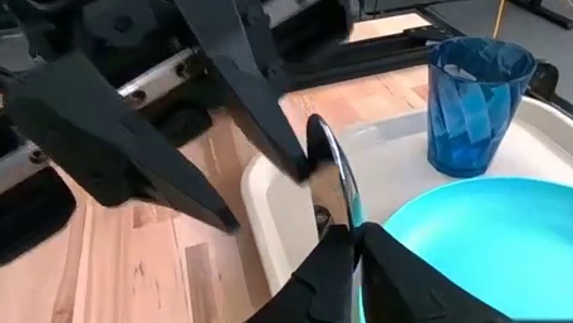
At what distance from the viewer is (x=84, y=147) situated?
0.14 meters

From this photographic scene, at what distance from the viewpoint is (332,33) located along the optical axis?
0.552 feet

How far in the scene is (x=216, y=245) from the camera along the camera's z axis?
0.35m

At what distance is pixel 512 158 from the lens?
0.40 metres

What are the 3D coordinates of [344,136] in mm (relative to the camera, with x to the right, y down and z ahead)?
(65, -27, 443)

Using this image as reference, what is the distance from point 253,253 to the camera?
0.34 metres

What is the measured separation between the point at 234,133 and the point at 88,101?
0.34 metres

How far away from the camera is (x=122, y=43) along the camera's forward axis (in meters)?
0.16

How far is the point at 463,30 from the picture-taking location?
8.861 feet

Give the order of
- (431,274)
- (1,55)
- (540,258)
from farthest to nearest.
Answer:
(1,55) > (540,258) > (431,274)

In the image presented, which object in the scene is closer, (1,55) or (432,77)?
(432,77)

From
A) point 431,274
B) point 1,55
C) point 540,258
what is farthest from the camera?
point 1,55

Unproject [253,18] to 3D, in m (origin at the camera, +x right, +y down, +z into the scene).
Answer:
(-0.012, -0.055, 0.159)

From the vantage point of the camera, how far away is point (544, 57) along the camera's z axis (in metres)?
2.35

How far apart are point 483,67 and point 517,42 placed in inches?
103.11

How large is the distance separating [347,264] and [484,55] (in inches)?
14.25

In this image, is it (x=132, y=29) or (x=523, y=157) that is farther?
(x=523, y=157)

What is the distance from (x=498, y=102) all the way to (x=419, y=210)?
11.5 cm

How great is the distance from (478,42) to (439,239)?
0.19 m

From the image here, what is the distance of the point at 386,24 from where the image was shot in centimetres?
67.4

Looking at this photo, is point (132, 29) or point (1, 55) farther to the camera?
point (1, 55)

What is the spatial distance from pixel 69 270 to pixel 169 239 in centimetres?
8.1

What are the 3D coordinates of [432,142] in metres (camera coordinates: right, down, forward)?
(0.146, -0.019, 0.396)
